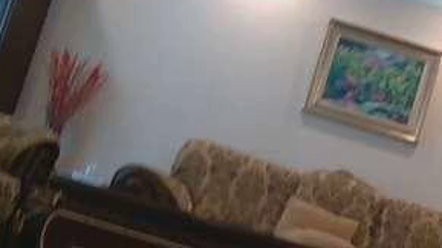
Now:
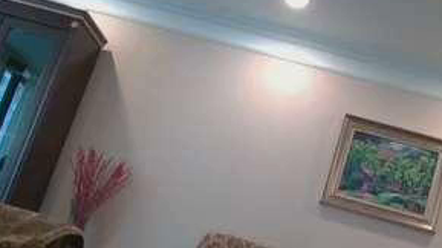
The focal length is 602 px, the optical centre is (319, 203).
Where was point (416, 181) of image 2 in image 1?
[401, 91]
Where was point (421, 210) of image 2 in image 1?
[404, 120]
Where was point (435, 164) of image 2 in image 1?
[420, 74]
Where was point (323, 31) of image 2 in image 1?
out of view
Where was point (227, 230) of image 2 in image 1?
[207, 139]
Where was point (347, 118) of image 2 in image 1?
[333, 23]
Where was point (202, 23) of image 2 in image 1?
out of view
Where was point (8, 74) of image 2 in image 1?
out of view
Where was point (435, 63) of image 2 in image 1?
out of view
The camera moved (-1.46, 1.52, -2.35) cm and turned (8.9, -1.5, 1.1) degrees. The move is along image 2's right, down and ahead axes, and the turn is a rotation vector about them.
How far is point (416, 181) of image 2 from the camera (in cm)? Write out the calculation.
Match in image 1: (401, 91)
Lens distortion: small
With the camera's turn undone = (401, 91) rotated by (-8.9, 1.5, -1.1) degrees = (414, 184)
Parallax in y = 184 - 181 = 3 px, too small to triangulate
Estimated depth ≈ 412.4 cm
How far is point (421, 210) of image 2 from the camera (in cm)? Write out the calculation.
Match in image 1: (404, 120)
Lens distortion: small
With the camera's turn undone = (404, 120) rotated by (-8.9, 1.5, -1.1) degrees = (419, 212)
Parallax in x = 419 - 421 = -2 px, too small to triangulate
Estimated depth ≈ 408.3 cm
